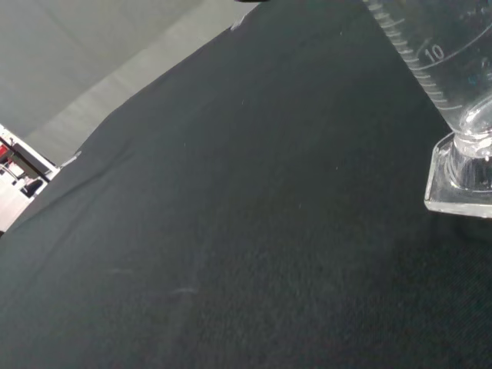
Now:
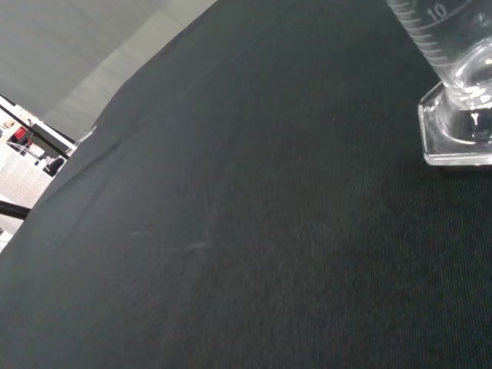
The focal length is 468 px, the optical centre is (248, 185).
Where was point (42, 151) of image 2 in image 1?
[21, 171]
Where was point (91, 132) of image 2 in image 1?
[74, 157]
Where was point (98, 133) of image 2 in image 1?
[82, 159]
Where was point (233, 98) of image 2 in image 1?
[228, 136]
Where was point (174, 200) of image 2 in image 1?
[160, 238]
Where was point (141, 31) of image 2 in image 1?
[134, 61]
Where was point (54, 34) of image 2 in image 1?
[46, 56]
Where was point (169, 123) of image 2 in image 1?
[159, 155]
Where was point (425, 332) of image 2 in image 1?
out of view
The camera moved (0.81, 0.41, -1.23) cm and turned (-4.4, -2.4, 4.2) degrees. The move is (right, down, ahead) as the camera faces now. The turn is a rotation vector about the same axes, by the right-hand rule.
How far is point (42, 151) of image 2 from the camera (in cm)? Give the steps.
Match in image 1: (21, 171)
Lens distortion: small
With the camera's turn undone = (21, 171) rotated by (4.4, 2.4, -4.2) degrees = (42, 151)
Shift in x = 42 − 42 = 0 px, too small to triangulate
Estimated depth ≈ 469.4 cm
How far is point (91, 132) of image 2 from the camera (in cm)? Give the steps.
Match in image 1: (74, 157)
Lens distortion: small
With the camera's turn undone = (74, 157) rotated by (4.4, 2.4, -4.2) degrees = (92, 133)
Shift in x = 92 − 91 = 1 px, too small to triangulate
Estimated depth ≈ 79.4 cm
